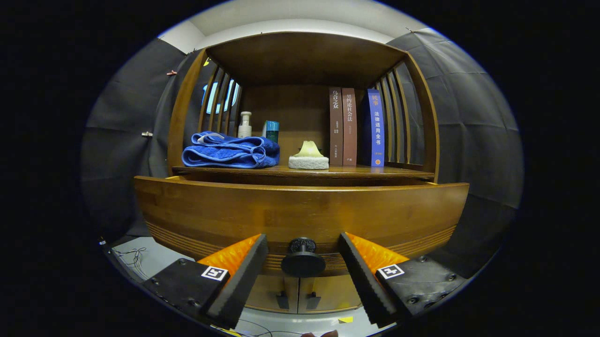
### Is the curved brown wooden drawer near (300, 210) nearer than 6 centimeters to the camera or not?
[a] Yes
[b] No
[b]

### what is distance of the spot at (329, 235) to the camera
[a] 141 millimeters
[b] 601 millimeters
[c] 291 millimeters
[a]

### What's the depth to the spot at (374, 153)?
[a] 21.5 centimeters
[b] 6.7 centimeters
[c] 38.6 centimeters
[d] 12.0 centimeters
[c]

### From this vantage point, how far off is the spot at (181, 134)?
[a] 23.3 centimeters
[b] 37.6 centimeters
[a]

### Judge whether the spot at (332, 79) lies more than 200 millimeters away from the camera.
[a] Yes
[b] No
[a]

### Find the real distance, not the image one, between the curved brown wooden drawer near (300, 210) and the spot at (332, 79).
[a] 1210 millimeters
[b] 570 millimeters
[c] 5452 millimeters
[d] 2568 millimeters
[b]

